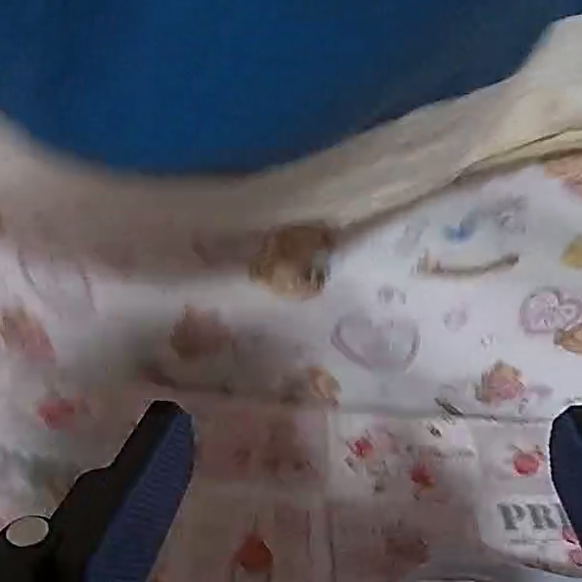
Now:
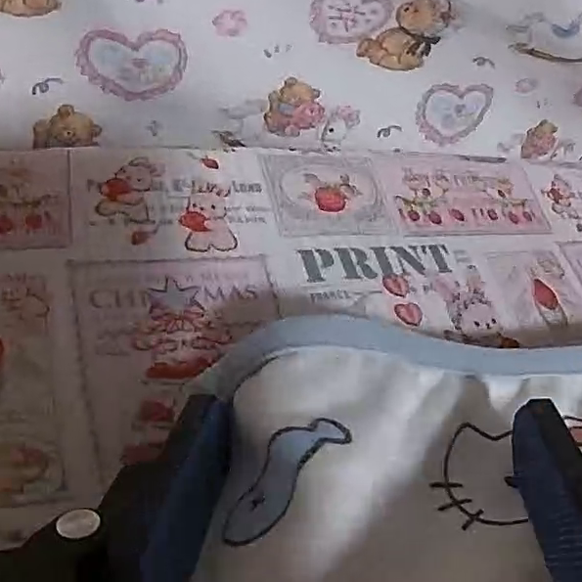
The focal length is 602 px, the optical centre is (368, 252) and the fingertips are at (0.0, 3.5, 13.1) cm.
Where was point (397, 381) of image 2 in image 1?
out of view
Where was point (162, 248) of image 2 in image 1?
[396, 497]
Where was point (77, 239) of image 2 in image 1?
[332, 483]
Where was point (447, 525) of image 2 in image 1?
out of view
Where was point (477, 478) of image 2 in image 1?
out of view
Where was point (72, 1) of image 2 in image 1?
[333, 292]
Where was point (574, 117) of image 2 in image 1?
out of view
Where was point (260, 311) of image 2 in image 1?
[468, 550]
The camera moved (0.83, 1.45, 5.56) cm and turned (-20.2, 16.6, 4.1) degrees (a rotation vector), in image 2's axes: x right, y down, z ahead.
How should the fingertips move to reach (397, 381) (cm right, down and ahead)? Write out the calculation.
Same point in image 1: out of view, so can't triangulate
Depth ≈ 13.6 cm
Right of the camera = (x - centre x) · depth / focal length = (397 - 368) · 13.6 / 602 = 0.7 cm
Down from the camera = (y - centre y) · depth / focal length = (381 - 252) · 13.6 / 602 = 2.9 cm
Offset = (right, down, depth) - fingertips = (0.7, 2.9, 13.6) - (0.0, 3.5, 13.1) = (0.7, -0.6, 0.5) cm
Between the fingers? maybe
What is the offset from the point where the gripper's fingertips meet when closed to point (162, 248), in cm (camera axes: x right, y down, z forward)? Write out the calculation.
Same point in image 1: (396, 497)
Lens distortion: too large to triangulate
Depth ≈ 15.1 cm
Right of the camera ≈ -5.4 cm
Down from the camera ≈ -0.1 cm
Offset = (right, down, depth) - fingertips = (-5.4, -0.1, 15.1) - (0.0, 3.5, 13.1) = (-5.4, -3.6, 2.0) cm
Between the fingers? no
